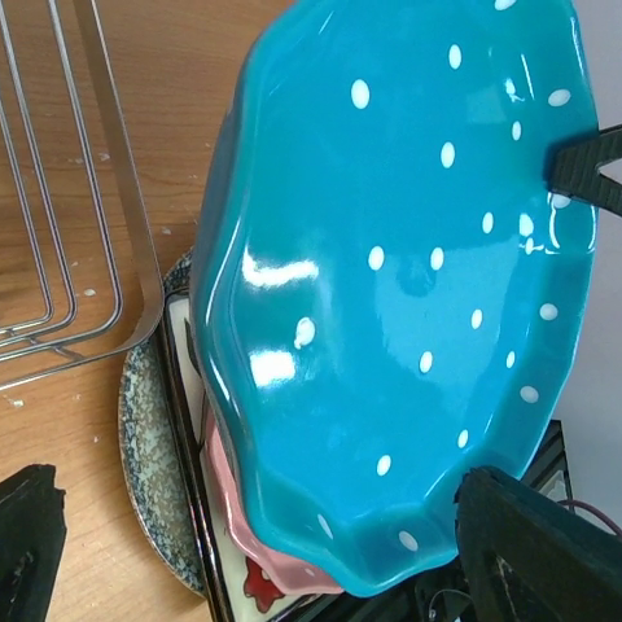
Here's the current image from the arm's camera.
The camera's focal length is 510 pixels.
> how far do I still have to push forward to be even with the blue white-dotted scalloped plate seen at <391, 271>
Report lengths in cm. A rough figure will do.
approx. 7 centimetres
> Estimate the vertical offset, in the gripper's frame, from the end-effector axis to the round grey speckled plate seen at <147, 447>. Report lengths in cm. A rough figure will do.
12 centimetres down
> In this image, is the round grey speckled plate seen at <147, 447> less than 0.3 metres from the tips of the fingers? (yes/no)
yes
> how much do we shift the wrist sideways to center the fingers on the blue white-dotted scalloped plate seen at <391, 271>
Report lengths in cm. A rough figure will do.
4 centimetres right
